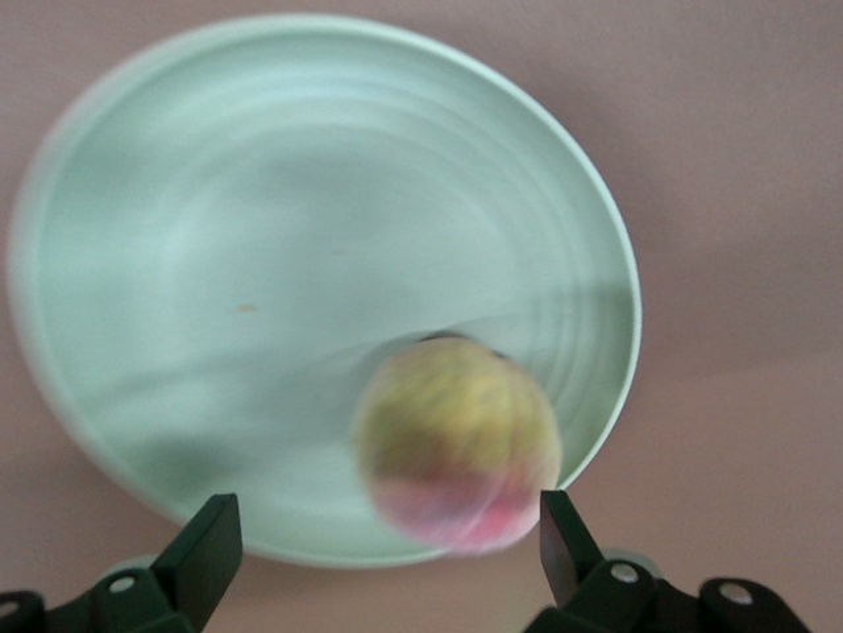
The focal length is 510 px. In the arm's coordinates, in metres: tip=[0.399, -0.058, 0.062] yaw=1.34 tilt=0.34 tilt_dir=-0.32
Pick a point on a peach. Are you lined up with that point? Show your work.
Peach: at (457, 442)
Going straight down, the gripper lands at: (393, 486)
Gap right in the picture ~ 0.021 m
Gap up in the picture ~ 0.015 m
Picture right, in the arm's axes = (cos(yaw), sin(yaw)) = (cos(1.34), sin(1.34)) = (0.229, 0.973)
Picture up, in the arm's axes = (-sin(yaw), cos(yaw)) = (-0.973, 0.229)
Move = gap right * picture right + gap up * picture up = 0.021 * (0.229, 0.973) + 0.015 * (-0.973, 0.229) = (-0.010, 0.024) m
New position = tip + move = (0.399, -0.058) + (-0.010, 0.024) = (0.389, -0.034) m
Distance to move = sqrt((-0.010)**2 + 0.024**2) = 0.026 m
Lined up (within 0.02 m)? 0.026 >= 0.02, so no
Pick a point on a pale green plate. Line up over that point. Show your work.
Pale green plate: at (282, 198)
Going straight down, the gripper lands at: (393, 486)
Gap right in the picture ~ -0.043 m
Gap up in the picture ~ 0.082 m
Picture right, in the arm's axes = (cos(yaw), sin(yaw)) = (cos(1.34), sin(1.34)) = (0.229, 0.973)
Picture up, in the arm's axes = (-sin(yaw), cos(yaw)) = (-0.973, 0.229)
Move = gap right * picture right + gap up * picture up = -0.043 * (0.229, 0.973) + 0.082 * (-0.973, 0.229) = (-0.090, -0.023) m
New position = tip + move = (0.399, -0.058) + (-0.090, -0.023) = (0.309, -0.081) m
Distance to move = sqrt((-0.090)**2 + (-0.023)**2) = 0.093 m
Lined up to begin with (within 0.02 m)? 0.093 >= 0.02, so no
